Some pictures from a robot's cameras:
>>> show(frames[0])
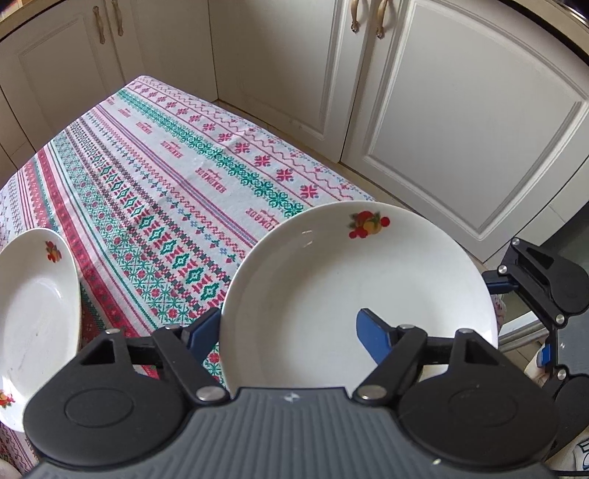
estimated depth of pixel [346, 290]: 179 mm.
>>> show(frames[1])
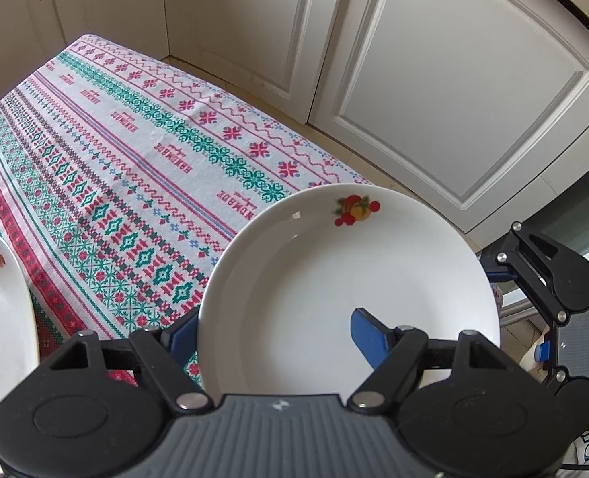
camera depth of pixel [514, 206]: 618 mm.
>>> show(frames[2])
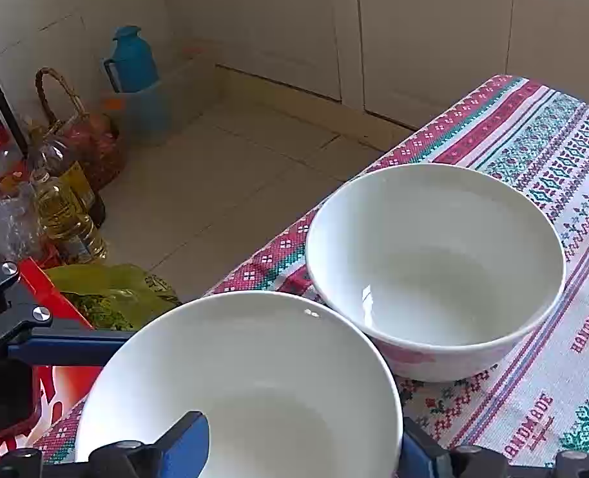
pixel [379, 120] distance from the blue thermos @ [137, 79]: 739 mm.
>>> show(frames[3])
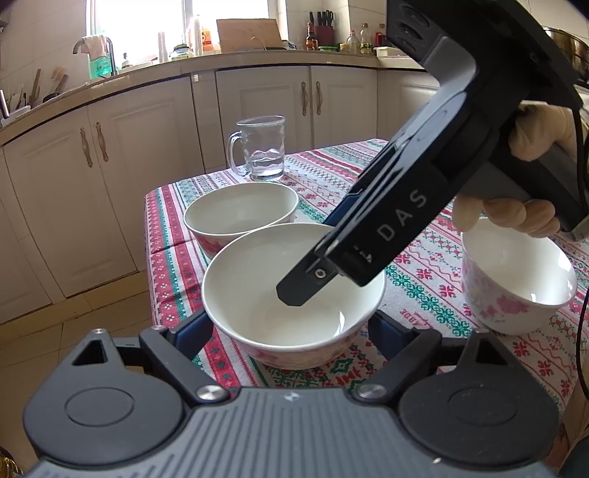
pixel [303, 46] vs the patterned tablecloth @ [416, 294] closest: The patterned tablecloth @ [416, 294].
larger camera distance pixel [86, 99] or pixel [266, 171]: Pixel [86, 99].
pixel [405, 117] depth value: 1037 mm.
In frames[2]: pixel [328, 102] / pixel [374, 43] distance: 265 mm.
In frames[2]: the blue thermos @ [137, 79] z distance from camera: 1373 mm.
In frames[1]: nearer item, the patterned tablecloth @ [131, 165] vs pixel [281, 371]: Pixel [281, 371].
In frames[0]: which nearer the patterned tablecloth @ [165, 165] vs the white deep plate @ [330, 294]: The white deep plate.
